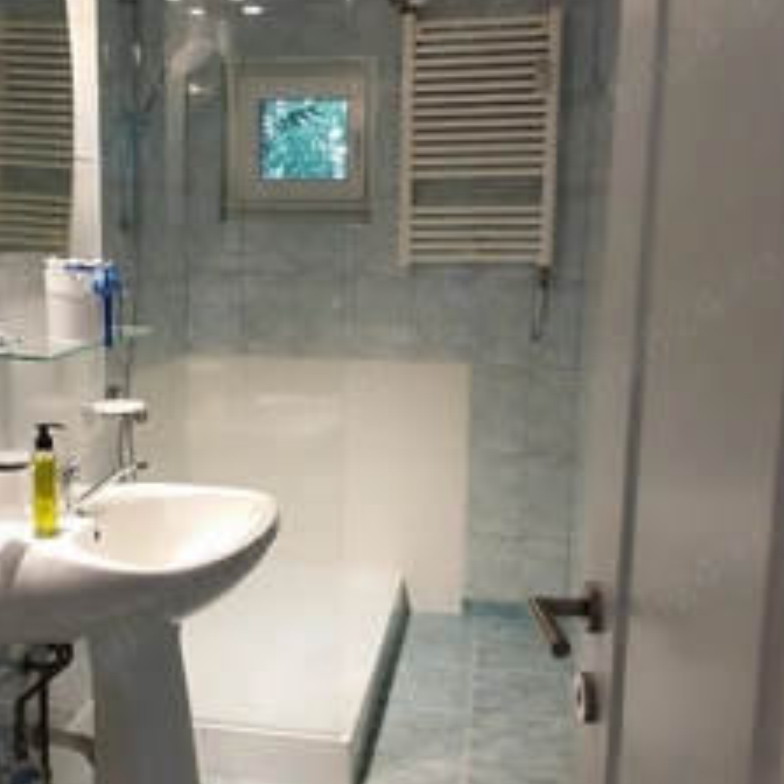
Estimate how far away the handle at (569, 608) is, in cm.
103.5
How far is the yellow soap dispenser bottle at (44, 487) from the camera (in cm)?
203.6
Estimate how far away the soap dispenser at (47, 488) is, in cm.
203.6
